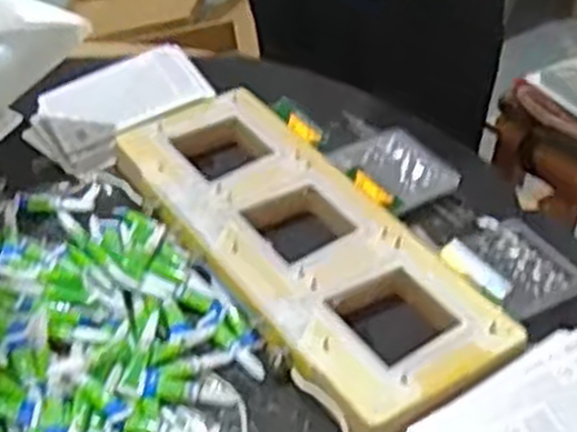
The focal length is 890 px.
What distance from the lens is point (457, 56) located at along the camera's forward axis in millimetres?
1195

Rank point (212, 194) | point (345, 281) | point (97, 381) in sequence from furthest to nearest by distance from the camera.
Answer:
point (212, 194), point (345, 281), point (97, 381)

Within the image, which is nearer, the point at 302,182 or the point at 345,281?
the point at 345,281

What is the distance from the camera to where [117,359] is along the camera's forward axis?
2.404 feet

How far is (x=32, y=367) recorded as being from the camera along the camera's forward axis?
0.703 m

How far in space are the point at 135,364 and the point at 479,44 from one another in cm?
68.8

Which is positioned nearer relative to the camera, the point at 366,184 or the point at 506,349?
the point at 506,349

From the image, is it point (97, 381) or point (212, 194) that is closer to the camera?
point (97, 381)

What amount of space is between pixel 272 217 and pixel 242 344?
145 mm

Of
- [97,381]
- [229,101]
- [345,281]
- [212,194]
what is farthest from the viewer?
[229,101]

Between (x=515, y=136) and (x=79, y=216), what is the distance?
28.15 inches

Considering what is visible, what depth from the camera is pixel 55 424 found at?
0.676m

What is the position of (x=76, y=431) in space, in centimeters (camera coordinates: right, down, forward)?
(-16.4, 16.7, 67.7)

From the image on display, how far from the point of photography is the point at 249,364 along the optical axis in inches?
29.64

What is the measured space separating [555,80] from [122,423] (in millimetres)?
922

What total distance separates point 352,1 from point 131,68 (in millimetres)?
335

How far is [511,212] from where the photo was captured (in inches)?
36.22

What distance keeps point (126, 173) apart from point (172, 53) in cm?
19.4

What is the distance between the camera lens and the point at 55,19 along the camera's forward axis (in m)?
0.870

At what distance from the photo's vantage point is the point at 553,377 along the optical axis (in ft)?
2.368

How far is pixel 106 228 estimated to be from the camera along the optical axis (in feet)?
2.815

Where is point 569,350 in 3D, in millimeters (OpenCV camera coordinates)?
(222, 107, 739)

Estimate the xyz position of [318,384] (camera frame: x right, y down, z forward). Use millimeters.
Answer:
(23, 135, 721)
